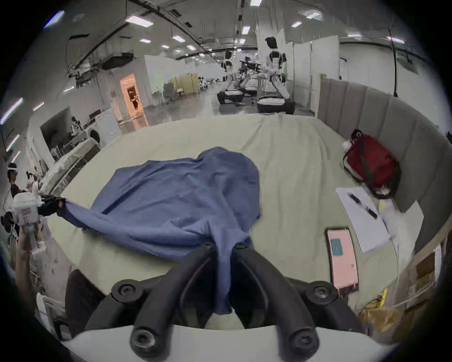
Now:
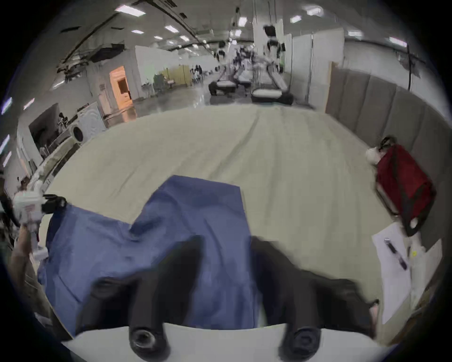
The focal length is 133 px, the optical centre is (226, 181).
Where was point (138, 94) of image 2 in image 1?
[148, 102]
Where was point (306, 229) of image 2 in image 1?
[288, 180]
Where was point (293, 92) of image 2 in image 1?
[296, 99]
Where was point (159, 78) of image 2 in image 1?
[168, 87]
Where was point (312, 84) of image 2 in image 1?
[313, 90]
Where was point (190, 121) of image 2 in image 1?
[212, 127]
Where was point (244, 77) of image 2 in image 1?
[250, 86]
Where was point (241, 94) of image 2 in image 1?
[248, 102]
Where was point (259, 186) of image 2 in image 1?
[261, 161]
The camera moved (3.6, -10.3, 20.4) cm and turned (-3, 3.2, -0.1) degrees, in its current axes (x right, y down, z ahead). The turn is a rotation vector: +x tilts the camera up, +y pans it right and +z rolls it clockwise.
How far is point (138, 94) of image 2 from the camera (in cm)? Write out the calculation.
Same point in image 1: (148, 102)
Lens distortion: too large to triangulate
Depth ≈ 470.0 cm
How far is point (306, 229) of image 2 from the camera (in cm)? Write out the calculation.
Same point in image 1: (288, 180)
Lens distortion: too large to triangulate
Depth ≈ 18.6 cm
